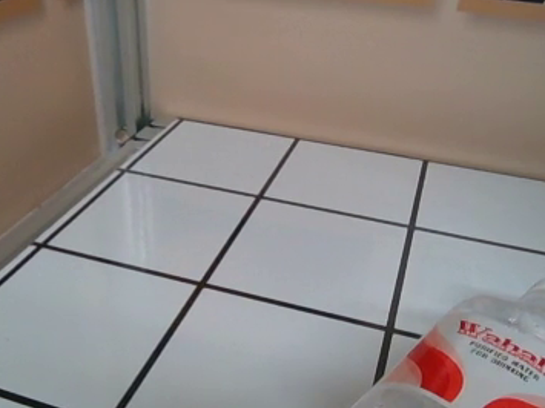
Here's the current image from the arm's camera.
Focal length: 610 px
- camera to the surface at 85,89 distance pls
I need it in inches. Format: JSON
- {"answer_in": 20.0}
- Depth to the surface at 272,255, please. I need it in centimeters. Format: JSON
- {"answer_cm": 34.8}
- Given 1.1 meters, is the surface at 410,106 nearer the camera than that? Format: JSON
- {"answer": true}
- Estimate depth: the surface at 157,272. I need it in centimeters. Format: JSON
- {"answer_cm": 32.9}
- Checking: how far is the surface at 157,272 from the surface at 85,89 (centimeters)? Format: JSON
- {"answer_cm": 24.1}
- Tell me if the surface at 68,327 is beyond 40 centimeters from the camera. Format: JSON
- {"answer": false}
